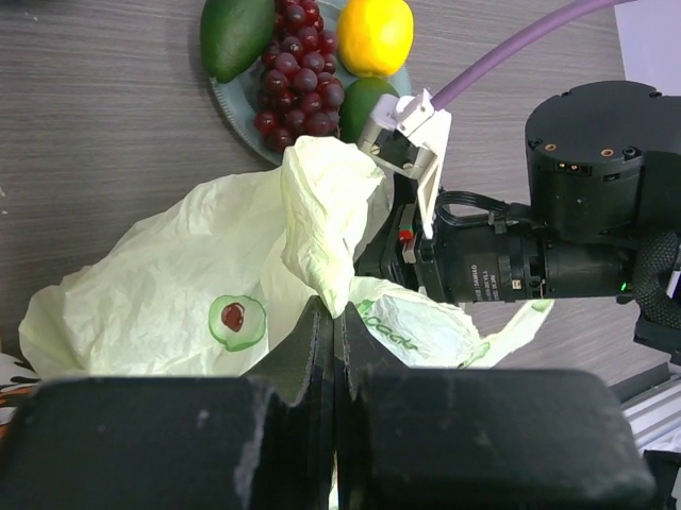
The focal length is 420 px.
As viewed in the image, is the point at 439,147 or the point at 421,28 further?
the point at 421,28

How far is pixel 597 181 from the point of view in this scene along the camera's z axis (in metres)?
0.173

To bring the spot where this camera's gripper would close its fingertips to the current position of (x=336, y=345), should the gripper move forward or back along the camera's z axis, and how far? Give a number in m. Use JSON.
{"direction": "back", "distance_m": 0.050}

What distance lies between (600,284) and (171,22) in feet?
1.339

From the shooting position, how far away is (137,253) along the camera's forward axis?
27.1 centimetres

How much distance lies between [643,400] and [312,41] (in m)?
0.707

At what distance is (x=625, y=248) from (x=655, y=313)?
3.8 centimetres

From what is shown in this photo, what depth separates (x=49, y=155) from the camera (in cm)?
33.3

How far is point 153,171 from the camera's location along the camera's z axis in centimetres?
36.6

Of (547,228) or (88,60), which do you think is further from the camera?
(88,60)

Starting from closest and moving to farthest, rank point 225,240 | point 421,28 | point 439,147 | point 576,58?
point 439,147, point 225,240, point 421,28, point 576,58

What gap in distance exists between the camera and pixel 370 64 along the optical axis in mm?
406

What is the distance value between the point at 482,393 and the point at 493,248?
215mm

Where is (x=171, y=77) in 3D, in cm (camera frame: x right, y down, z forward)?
(-15.5, -16.5, 37.9)

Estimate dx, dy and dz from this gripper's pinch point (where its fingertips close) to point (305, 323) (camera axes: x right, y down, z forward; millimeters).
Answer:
(-7, 0, -33)

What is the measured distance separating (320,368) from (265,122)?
1.028ft

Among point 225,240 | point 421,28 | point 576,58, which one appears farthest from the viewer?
point 576,58

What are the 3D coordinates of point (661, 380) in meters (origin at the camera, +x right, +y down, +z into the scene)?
(0.531, 0.205, 0.686)

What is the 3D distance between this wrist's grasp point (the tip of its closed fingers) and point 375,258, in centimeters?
8.8

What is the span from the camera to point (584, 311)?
600 millimetres

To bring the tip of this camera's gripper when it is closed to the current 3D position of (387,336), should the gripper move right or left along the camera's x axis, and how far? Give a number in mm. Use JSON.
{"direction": "right", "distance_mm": 30}

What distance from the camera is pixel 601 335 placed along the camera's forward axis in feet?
2.016

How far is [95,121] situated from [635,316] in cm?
76.9

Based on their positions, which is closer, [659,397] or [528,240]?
[528,240]

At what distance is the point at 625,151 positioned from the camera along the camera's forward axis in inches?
6.53

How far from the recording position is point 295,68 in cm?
35.7

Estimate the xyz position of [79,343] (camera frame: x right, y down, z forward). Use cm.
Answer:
(-16.1, 5.3, 25.4)
